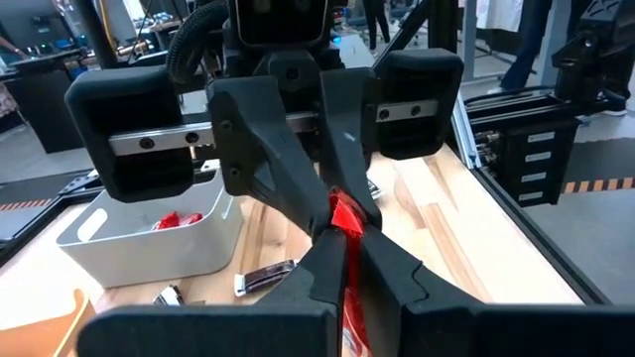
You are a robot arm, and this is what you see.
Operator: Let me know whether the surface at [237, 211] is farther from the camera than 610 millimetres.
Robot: Nope.
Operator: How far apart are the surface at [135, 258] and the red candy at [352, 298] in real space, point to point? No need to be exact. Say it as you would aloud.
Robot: Three hundred fifty-six millimetres.
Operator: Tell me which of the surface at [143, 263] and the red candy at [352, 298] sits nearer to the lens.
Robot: The red candy at [352, 298].
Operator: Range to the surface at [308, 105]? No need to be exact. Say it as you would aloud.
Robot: One hundred sixty-nine millimetres.
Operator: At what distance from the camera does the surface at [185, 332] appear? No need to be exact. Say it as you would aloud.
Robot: Thirty-five millimetres.
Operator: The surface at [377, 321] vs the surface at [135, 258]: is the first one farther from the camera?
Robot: Nope.
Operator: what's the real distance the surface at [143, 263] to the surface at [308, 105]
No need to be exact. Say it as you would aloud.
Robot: Three hundred sixteen millimetres.
